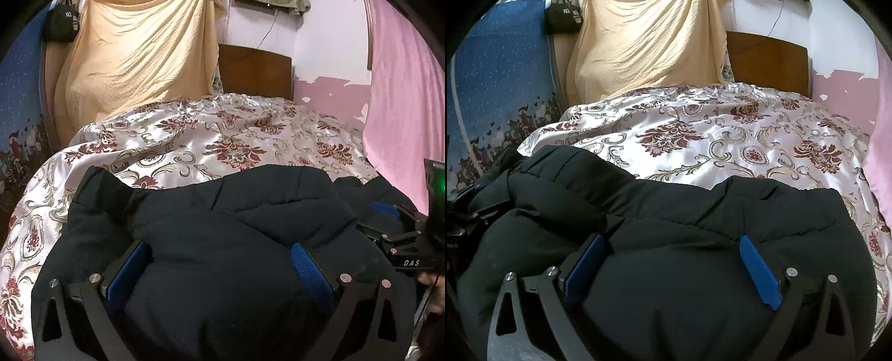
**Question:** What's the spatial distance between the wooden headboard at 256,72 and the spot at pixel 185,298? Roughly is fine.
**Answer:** Approx. 1658mm.

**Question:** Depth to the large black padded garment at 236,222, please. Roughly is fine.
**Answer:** Approx. 128mm.

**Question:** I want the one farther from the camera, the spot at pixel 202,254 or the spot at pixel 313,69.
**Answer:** The spot at pixel 313,69.

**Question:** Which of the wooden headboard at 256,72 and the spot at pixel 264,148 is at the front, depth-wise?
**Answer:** The spot at pixel 264,148.

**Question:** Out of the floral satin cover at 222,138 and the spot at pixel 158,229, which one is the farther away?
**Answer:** The floral satin cover at 222,138.

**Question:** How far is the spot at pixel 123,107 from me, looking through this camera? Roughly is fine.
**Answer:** Approx. 698mm.

